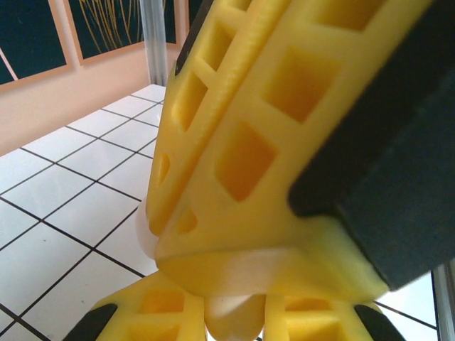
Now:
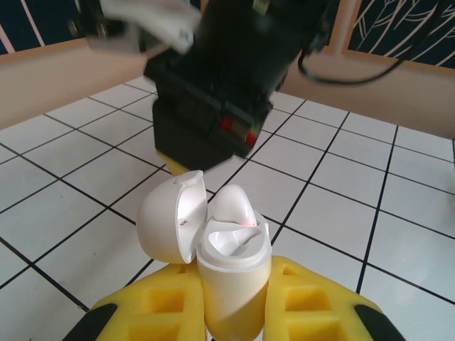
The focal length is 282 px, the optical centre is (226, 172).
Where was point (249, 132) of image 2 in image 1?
moved
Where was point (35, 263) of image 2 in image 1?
[21, 317]
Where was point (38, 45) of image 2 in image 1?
[11, 80]
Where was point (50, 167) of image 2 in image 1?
[31, 208]
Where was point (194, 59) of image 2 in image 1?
hidden
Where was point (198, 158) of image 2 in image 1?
hidden
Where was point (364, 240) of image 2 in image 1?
hidden
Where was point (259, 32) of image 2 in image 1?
moved
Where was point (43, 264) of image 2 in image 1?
[29, 318]
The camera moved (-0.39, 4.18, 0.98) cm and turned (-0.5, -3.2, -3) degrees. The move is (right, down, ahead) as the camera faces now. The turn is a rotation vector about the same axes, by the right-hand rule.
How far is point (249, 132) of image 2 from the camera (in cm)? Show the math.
In image 1: it moved, so can't triangulate
Depth: about 14.2 cm
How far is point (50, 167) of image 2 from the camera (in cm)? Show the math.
In image 1: (31, 208)
Lens distortion: small
With the camera's turn undone = (31, 208) rotated by (0.5, 3.2, 3) degrees = (52, 195)
Parallax in y = 195 - 167 = 28 px
Pixels from centre = 195 - 172 = 23 px
Depth = (focal length * move down - pixels from centre * move ahead) / parallax = (282 * 4.18 - 23 * 0.98) / 28 = (1178.76 - 22.54) / 28 = 1156.22 / 28 = 41.3 cm
